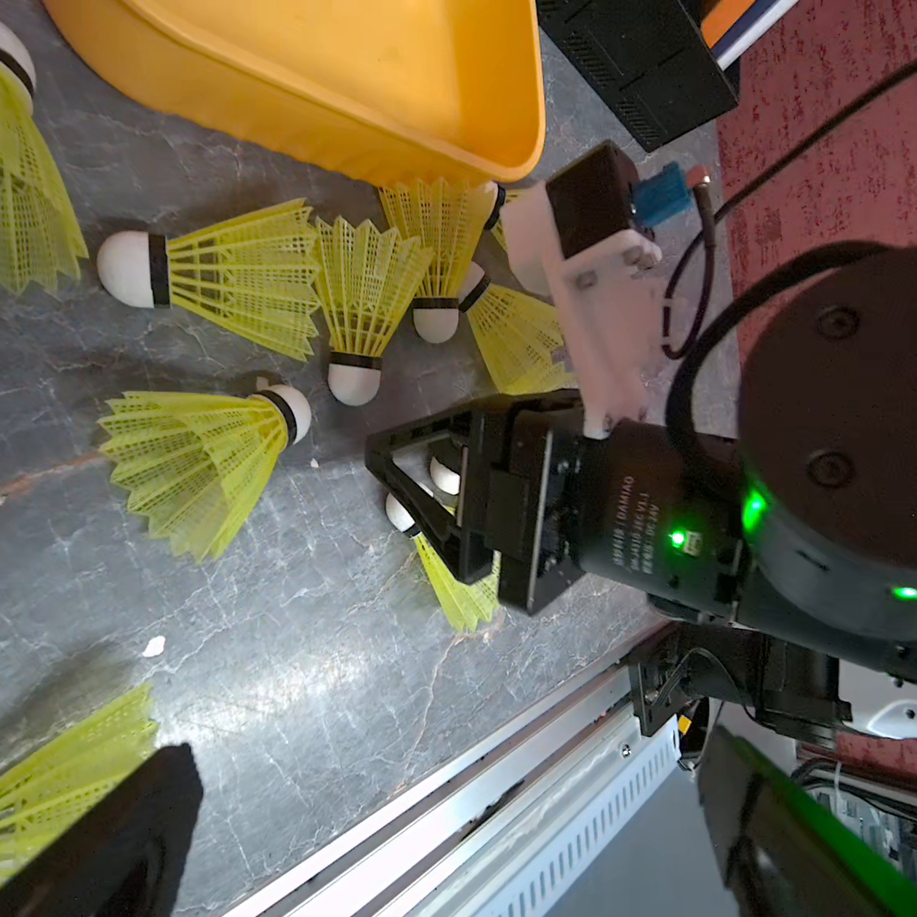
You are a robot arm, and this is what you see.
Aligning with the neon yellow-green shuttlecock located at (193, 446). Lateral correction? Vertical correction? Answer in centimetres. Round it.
left 10; up 0
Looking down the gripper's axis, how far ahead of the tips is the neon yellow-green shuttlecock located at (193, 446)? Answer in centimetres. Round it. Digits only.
12
